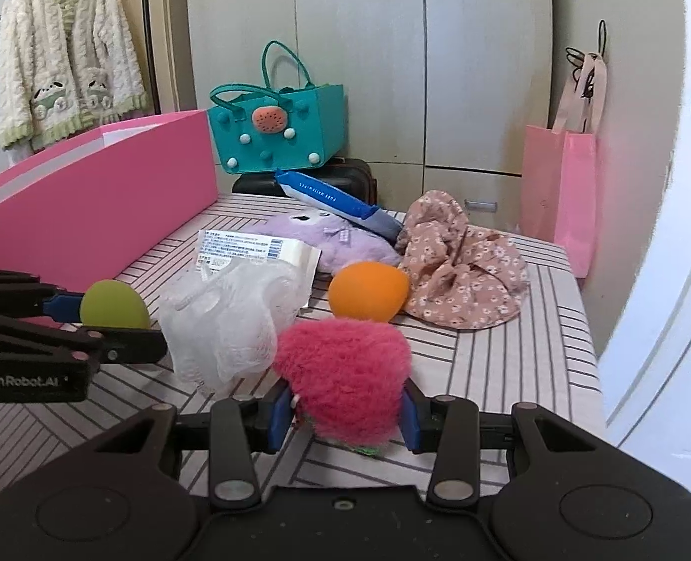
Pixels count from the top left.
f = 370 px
Prompt: What's the camera's distance to the point at (326, 445)?
Response: 157 millimetres

Prompt: What's the camera's distance to the point at (580, 280)?
Response: 603 millimetres

Prompt: What's the camera's distance to the point at (484, 137)?
Response: 943 millimetres

Prompt: What's the camera's distance to the point at (270, 202)?
Response: 408 millimetres

Prompt: What's the camera's distance to the point at (519, 88)?
Response: 841 millimetres

Prompt: What's the camera's distance to the point at (160, 53)?
Response: 1054 millimetres

Prompt: what depth is the point at (413, 283) at
Response: 229 millimetres

Prompt: Calculate the distance from the point at (484, 137) to the point at (413, 283).
Response: 893 millimetres

